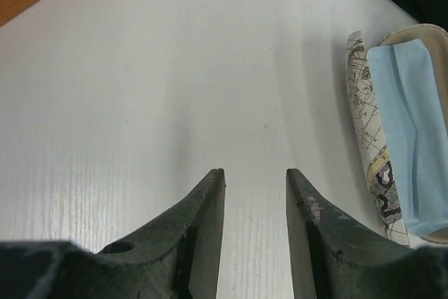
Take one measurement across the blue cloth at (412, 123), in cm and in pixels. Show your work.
Physical size ~ 13.5 cm
Opposite edges: (391, 46), (441, 227)
Apparent size = sqrt((441 - 391)**2 + (227 - 46)**2) = 188 px
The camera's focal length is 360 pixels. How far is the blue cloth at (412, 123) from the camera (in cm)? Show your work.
Depth = focal length * physical size / apparent size = 360 * 13.5 / 188 = 25.9 cm
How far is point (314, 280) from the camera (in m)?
0.073
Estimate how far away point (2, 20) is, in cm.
20.9
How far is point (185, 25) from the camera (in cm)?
24.5
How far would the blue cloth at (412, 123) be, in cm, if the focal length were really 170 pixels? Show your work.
Depth = focal length * physical size / apparent size = 170 * 13.5 / 188 = 12.2 cm
